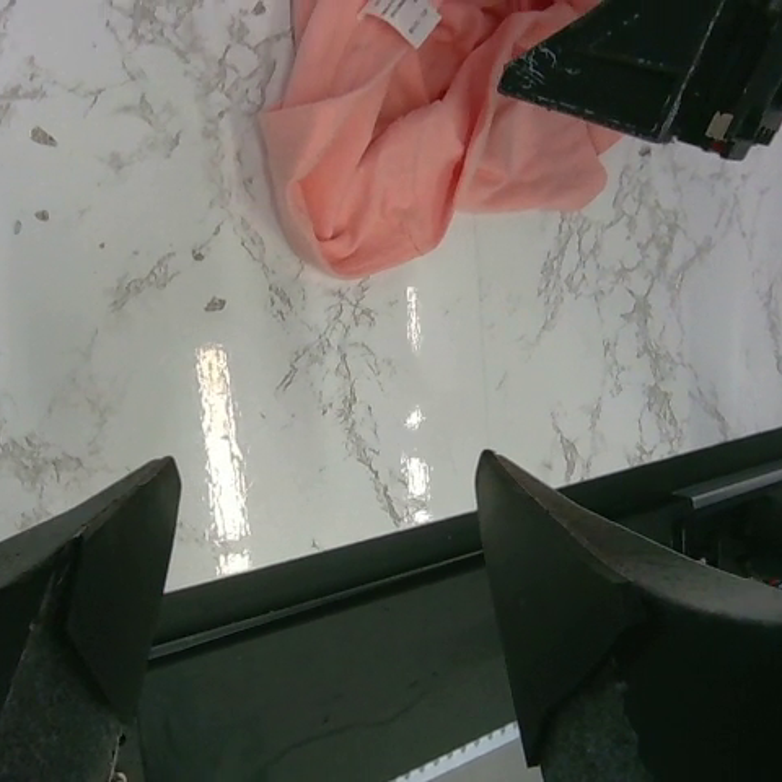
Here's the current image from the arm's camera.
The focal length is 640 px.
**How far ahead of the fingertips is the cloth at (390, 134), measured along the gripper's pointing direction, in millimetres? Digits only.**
225

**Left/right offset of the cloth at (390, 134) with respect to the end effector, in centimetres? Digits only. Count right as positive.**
+3.2

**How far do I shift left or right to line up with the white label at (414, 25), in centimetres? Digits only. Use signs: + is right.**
+4.3

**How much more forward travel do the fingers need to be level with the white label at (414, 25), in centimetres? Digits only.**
25.3

